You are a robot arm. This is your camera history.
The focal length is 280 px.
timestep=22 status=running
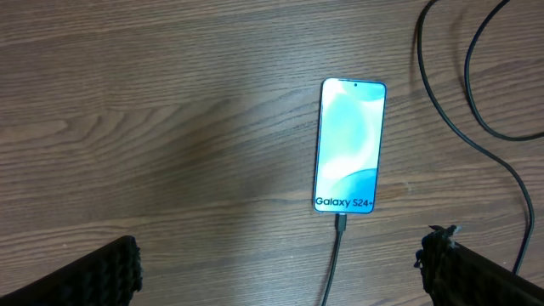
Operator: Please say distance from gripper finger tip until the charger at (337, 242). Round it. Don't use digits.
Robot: Twenty-seven centimetres
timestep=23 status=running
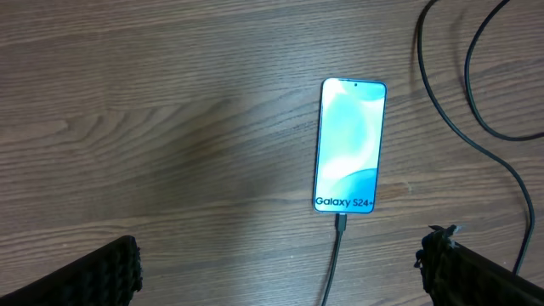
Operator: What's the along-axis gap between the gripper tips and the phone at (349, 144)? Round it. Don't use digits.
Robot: Twenty-three centimetres
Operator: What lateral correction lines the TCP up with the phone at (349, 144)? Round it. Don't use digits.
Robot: Nine centimetres to the right
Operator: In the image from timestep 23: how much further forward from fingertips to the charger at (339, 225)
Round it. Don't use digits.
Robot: Twenty centimetres
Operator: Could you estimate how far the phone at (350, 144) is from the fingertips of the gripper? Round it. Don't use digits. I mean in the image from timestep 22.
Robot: Twenty-five centimetres
